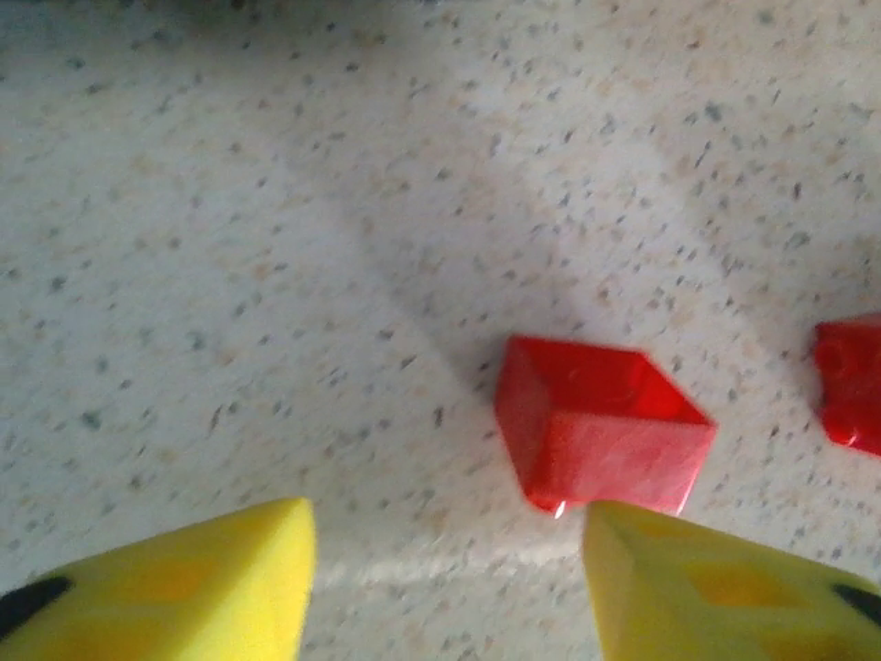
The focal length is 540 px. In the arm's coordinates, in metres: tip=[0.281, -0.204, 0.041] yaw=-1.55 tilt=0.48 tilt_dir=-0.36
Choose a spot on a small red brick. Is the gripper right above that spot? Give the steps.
Small red brick: pixel (599, 441)
Spot straight below the gripper: (425, 477)
Error right in the image ≈ 0.026 m
Error up in the image ≈ 0.015 m
Image right, in the arm's axes = (cos(yaw), sin(yaw)) = (cos(-1.55), sin(-1.55)) = (0.021, -1.000)
Image up, in the arm's axes = (-sin(yaw), cos(yaw)) = (1.000, 0.021)
Move = error right * image right + error up * image up = 0.026 * (0.021, -1.000) + 0.015 * (1.000, 0.021) = (0.016, -0.026) m
New position = tip + move = (0.281, -0.204) + (0.016, -0.026) = (0.297, -0.230) m
Distance to move = sqrt(0.016^2 + (-0.026)^2) = 0.031 m
Lined up (within 0.02 m)? 0.031 >= 0.02, so no
